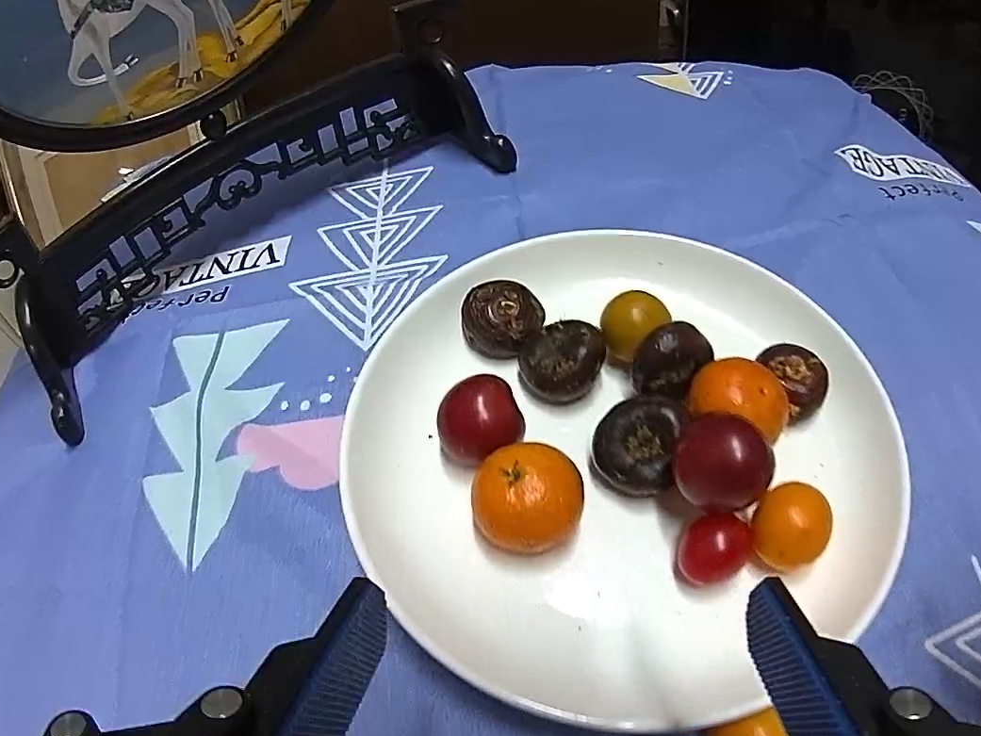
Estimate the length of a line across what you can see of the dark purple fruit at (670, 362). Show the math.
Physical span ≈ 2.8 cm
Edges: (642, 341), (692, 379)
Apparent span = √((692 − 642)² + (379 − 341)²) = 63 px
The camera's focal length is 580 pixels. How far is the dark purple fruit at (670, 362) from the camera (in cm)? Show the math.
Distance = focal length × physical span ÷ apparent span = 580 × 2.8 ÷ 63 = 25.8 cm
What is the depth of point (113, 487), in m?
0.264
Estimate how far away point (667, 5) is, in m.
0.889
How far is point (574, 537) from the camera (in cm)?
24.4
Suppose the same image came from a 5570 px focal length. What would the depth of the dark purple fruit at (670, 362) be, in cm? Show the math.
Distance = focal length × physical span ÷ apparent span = 5570 × 2.8 ÷ 63 = 247.6 cm
